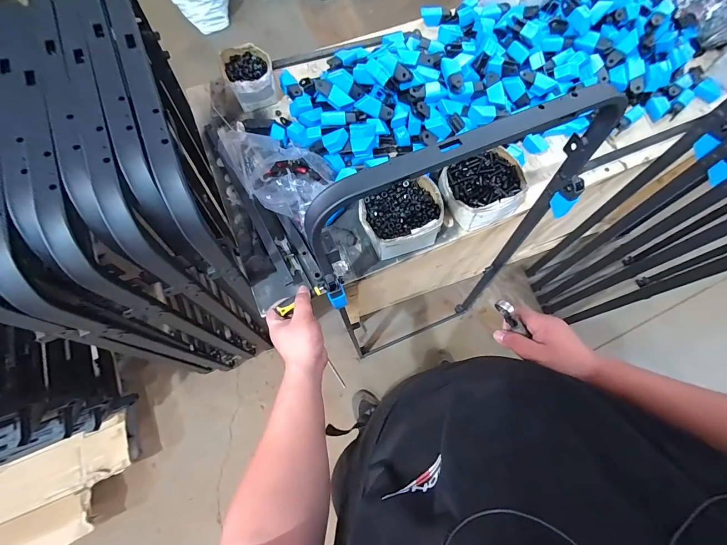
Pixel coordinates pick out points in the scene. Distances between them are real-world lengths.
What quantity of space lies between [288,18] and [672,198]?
2330mm

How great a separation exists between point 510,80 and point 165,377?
1.575m

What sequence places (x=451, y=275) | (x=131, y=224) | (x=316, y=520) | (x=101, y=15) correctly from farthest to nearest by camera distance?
(x=451, y=275) → (x=101, y=15) → (x=131, y=224) → (x=316, y=520)

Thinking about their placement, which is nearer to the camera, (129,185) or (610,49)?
(129,185)

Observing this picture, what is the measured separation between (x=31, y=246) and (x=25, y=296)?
6.0 cm

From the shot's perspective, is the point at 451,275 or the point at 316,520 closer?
the point at 316,520

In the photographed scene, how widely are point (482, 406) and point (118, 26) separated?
2.246 ft

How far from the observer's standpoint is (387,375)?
135.4 centimetres

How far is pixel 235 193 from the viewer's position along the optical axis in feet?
2.410

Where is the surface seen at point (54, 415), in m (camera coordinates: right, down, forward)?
(-0.918, 0.426, 0.972)

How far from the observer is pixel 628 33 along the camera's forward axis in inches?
31.37

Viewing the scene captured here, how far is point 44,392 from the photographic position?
3.056ft

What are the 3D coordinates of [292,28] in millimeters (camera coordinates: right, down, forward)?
(-466, -1605, 2145)

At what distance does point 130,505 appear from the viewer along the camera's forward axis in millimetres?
1204

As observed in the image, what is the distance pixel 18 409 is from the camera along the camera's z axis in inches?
33.40

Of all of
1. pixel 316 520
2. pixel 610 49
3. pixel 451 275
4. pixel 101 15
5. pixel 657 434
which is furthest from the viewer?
pixel 451 275

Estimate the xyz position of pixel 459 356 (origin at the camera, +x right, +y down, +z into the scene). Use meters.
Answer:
(0.384, 0.335, 1.313)

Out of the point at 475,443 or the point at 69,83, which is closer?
the point at 475,443

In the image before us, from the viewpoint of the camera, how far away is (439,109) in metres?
0.744

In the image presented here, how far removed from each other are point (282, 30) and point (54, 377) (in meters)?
2.258

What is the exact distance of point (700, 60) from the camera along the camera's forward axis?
945mm

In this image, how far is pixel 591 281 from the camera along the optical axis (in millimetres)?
1245

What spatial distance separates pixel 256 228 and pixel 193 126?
1.096ft
